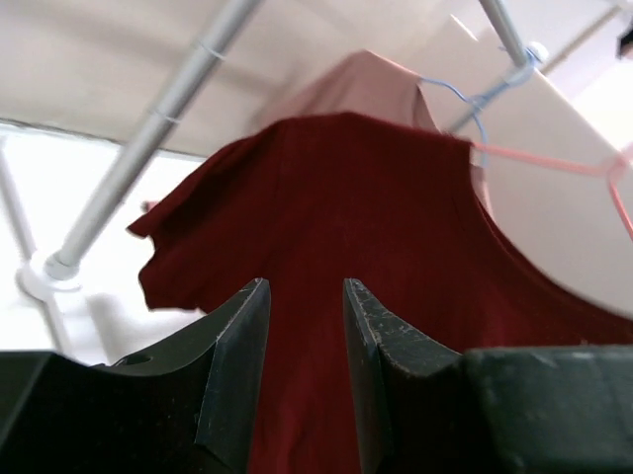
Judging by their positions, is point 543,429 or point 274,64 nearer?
point 543,429

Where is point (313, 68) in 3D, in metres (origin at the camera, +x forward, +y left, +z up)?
(0.736, 0.012, 0.333)

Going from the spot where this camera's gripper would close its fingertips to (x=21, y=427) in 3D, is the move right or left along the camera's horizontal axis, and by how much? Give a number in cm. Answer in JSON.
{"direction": "left", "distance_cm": 1.9}

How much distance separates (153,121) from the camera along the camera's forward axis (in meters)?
0.297

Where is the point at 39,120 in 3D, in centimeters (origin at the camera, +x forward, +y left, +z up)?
(52.9, 38.7, 16.8)

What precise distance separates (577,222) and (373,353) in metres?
0.762

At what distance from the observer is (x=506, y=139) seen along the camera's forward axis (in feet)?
2.434

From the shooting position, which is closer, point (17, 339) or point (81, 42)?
point (17, 339)

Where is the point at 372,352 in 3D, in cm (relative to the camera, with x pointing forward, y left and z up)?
(7.8, -1.1, -2.2)

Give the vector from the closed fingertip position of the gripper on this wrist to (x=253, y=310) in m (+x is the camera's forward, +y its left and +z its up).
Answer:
(-0.033, 0.014, -0.004)

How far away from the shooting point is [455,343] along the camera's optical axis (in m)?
0.316

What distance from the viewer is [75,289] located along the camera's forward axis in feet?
1.329

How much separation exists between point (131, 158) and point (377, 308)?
282 mm

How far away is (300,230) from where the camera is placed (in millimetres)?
363

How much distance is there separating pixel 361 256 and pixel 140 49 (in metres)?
0.432

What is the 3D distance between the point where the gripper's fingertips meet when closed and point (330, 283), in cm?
20.7

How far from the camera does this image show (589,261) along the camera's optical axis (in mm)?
680

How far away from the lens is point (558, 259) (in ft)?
2.321

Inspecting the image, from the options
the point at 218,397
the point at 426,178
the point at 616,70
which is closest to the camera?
the point at 218,397

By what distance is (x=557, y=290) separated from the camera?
1.010 feet

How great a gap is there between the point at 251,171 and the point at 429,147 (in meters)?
0.164

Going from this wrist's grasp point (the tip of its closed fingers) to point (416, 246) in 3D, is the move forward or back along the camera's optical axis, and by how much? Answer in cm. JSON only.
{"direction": "forward", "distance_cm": 18.9}

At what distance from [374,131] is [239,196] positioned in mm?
139

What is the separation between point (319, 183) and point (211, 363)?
29.3 cm

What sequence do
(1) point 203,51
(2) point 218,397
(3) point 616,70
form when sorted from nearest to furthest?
1. (2) point 218,397
2. (1) point 203,51
3. (3) point 616,70

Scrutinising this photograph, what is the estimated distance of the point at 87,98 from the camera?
1.777 feet

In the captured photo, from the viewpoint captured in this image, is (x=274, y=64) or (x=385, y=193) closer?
(x=385, y=193)
